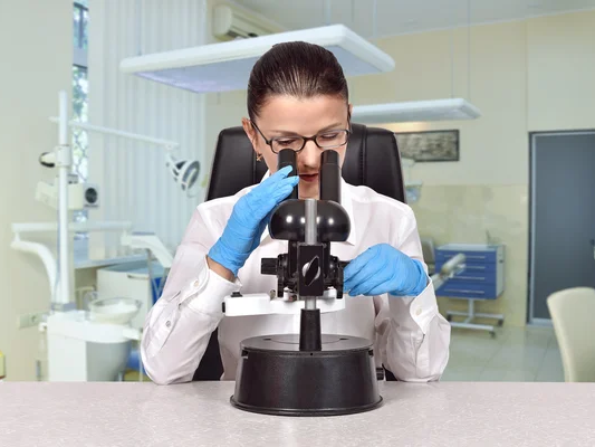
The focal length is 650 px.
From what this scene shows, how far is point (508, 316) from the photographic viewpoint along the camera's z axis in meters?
6.76

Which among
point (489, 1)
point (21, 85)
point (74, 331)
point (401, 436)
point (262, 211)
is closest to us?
point (401, 436)

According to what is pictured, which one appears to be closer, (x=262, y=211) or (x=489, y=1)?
(x=262, y=211)

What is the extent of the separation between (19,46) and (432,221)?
182 inches

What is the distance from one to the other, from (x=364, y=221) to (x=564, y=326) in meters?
1.13

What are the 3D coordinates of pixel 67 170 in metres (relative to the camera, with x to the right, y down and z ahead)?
(-1.04, -0.24, 2.95)

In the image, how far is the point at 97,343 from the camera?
2716 millimetres

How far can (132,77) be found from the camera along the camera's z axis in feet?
14.5

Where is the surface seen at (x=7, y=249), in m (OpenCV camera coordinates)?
(-1.58, 0.14, 3.57)

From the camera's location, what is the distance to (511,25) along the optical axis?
669cm

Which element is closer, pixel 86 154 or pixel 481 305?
pixel 86 154

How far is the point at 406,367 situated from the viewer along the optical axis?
3.51 feet

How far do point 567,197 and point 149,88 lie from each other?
442 cm

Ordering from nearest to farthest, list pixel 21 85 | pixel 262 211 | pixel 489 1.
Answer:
pixel 262 211, pixel 21 85, pixel 489 1

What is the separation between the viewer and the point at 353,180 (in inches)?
56.5

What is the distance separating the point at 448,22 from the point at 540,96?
1.25 m

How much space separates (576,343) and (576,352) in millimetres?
34

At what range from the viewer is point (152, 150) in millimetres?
4545

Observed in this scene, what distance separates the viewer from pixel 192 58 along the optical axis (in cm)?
300

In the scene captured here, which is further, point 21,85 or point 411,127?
point 411,127

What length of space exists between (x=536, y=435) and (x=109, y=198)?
3.86m

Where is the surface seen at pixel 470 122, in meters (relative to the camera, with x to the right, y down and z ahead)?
(1.84, -1.07, 6.84)

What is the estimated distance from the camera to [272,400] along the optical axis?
2.56ft
